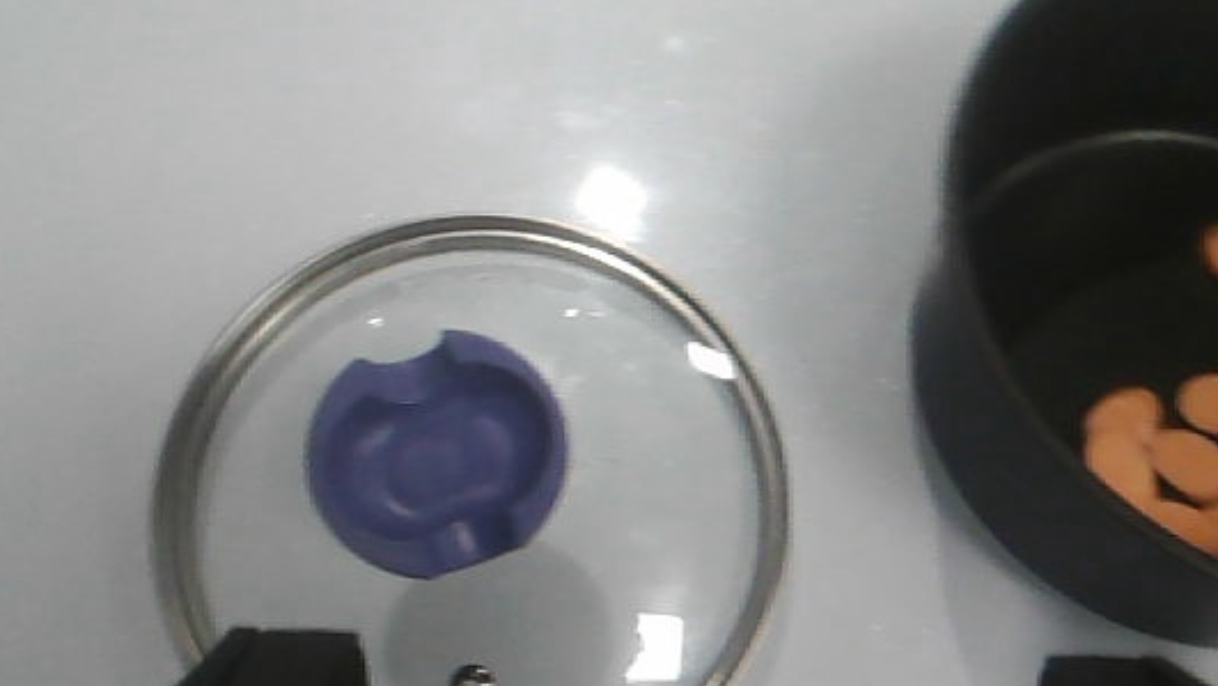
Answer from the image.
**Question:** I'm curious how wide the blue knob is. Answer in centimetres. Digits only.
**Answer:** 5.9

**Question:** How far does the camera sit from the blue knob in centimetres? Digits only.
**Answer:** 27.1

